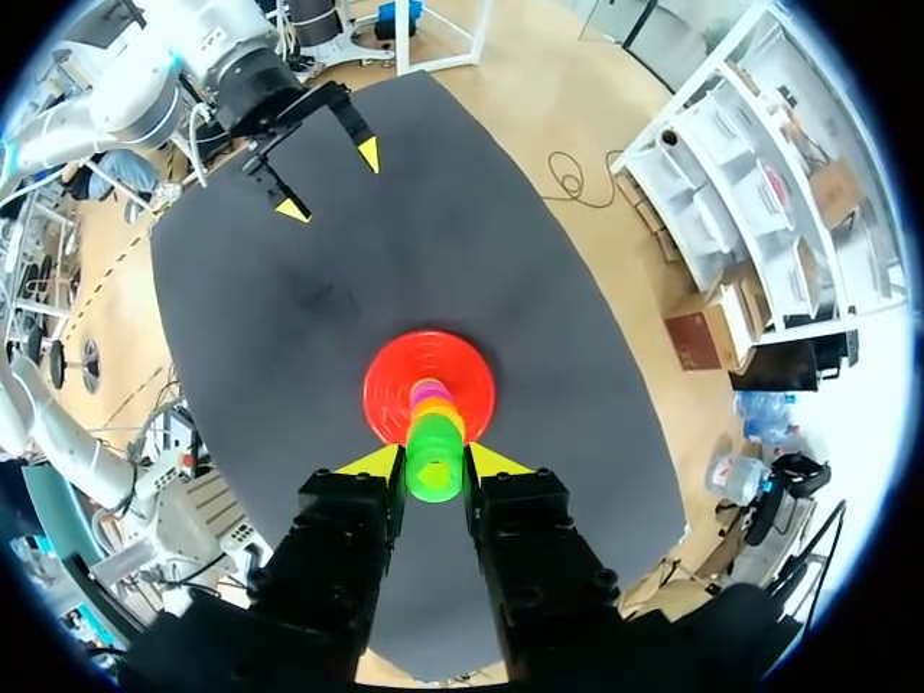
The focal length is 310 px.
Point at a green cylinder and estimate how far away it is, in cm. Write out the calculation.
Position in the image: (435, 451)
Endpoints: (406, 458), (464, 458)
Apparent size = 464 − 406 = 58 px
Real size ≈ 2.2 cm
Depth = focal length × real size ÷ apparent size = 310 × 2.2 ÷ 58 = 11.8 cm
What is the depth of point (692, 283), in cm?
127.0
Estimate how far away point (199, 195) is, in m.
0.40
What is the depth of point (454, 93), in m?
1.28
